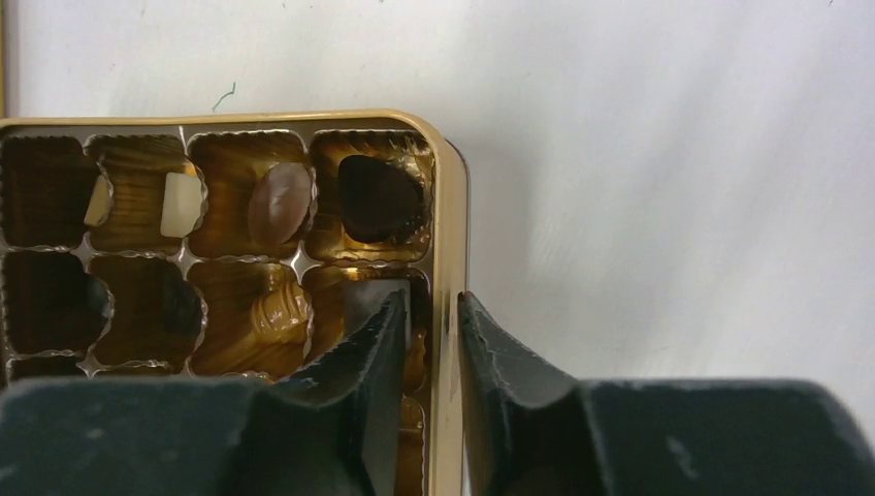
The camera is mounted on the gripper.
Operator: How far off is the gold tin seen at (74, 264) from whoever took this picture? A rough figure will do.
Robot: About 0.17 meters.
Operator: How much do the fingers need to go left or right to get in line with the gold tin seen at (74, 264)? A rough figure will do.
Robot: Left: 0.14 meters.
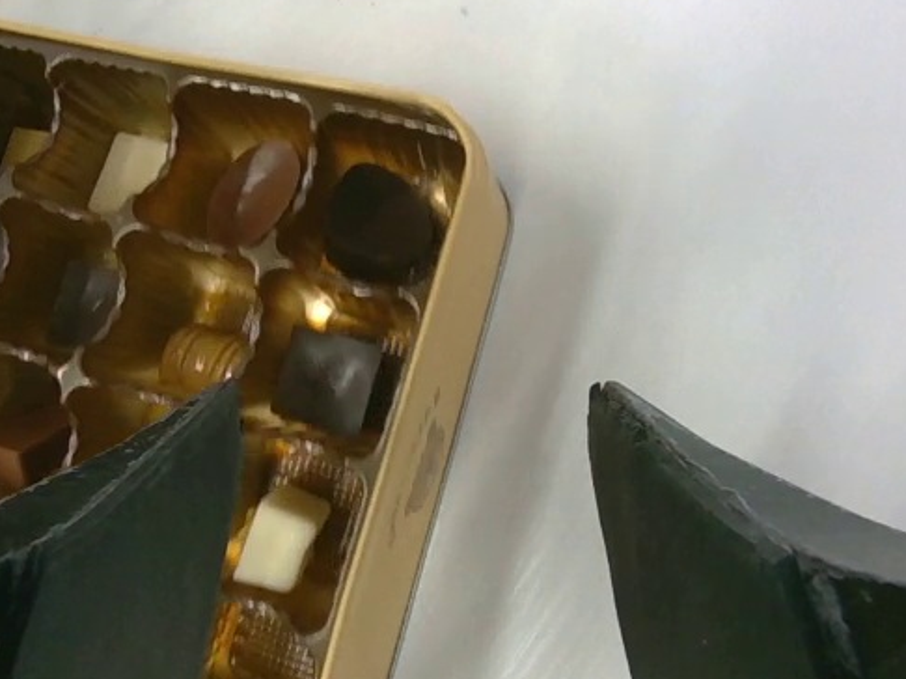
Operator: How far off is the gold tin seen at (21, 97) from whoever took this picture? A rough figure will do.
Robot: About 0.25 meters.
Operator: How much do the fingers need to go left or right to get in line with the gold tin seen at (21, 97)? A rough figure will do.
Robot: Left: 0.12 meters.
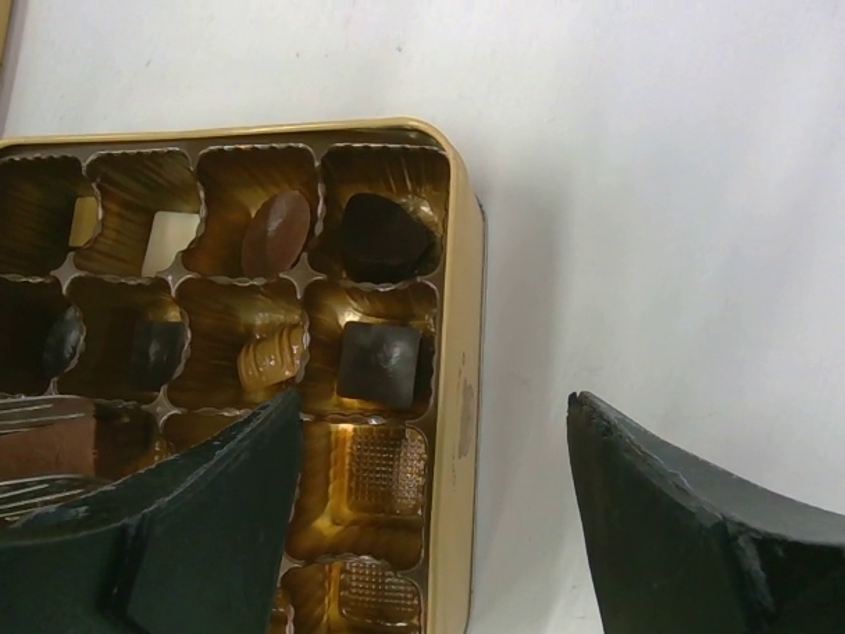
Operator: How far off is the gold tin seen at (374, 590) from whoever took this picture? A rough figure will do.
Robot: About 0.22 meters.
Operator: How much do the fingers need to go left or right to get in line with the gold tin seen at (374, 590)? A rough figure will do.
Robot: Left: 0.02 meters.
